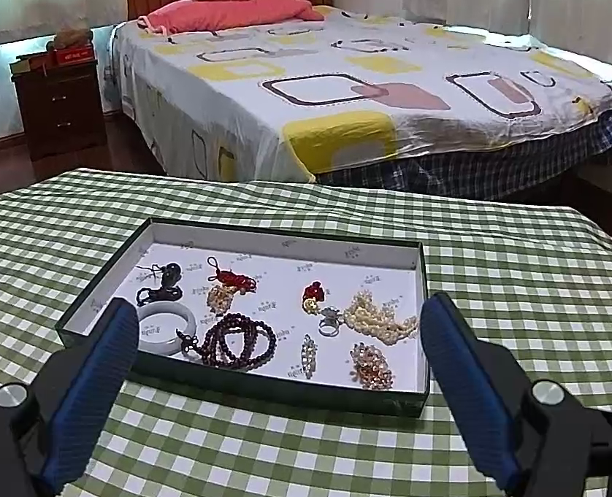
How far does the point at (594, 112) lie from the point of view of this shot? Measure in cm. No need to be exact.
114 cm

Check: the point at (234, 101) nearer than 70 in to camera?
Yes

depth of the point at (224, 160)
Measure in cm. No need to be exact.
92 cm

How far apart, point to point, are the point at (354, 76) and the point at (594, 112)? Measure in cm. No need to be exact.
80 cm

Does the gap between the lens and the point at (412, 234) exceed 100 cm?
No

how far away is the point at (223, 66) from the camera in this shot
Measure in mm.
1118 mm

